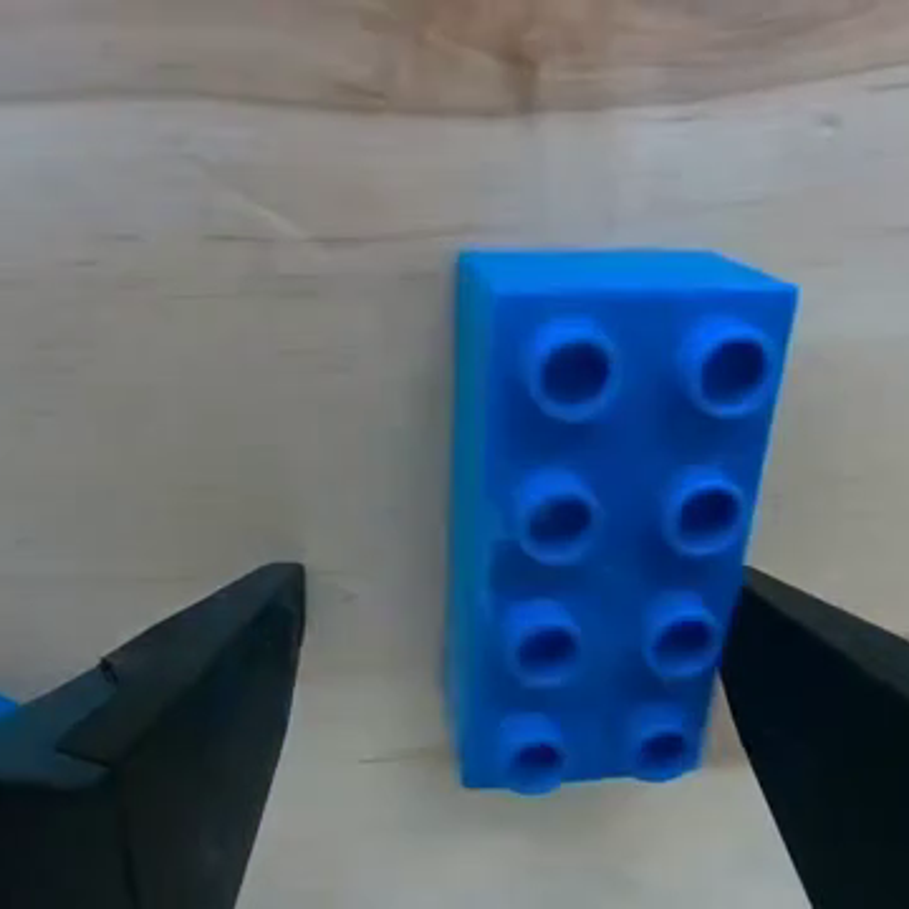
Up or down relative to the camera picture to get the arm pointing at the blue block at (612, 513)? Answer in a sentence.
In my own camera frame, to point at the blue block at (612, 513) I have to go up.
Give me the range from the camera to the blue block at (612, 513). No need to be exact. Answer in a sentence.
The blue block at (612, 513) has a depth from the camera of 3 in.
